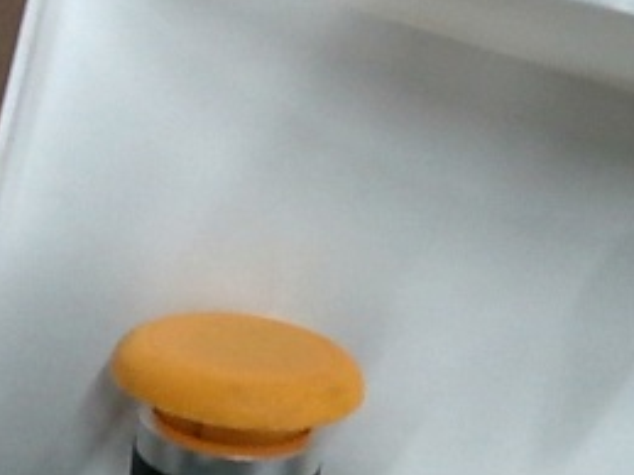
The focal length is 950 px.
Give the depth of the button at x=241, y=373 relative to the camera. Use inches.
5.6 in
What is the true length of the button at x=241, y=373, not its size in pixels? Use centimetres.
3.8 cm
